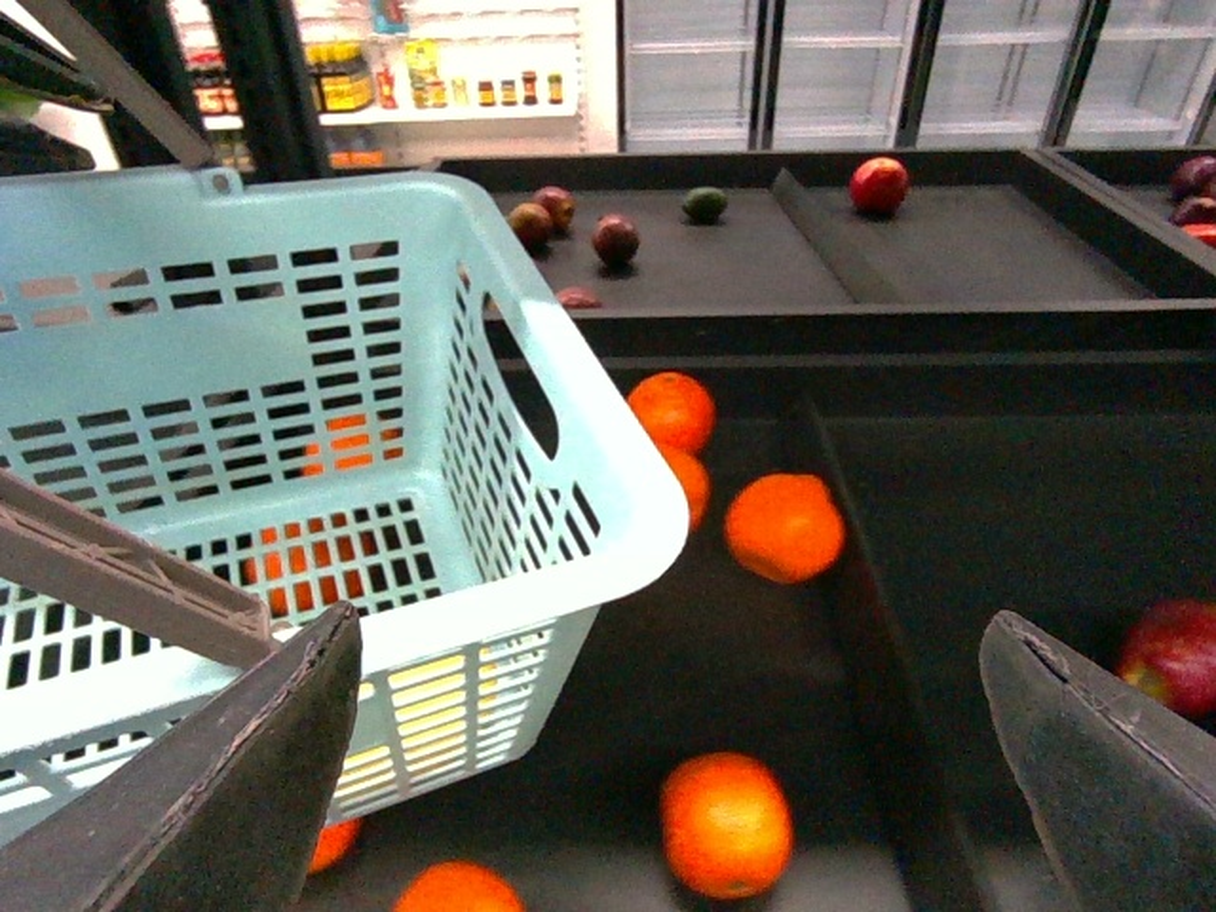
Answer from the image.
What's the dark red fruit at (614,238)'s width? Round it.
Around 6 cm, I'd say.
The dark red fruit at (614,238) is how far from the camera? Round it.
I'd estimate 98 cm.
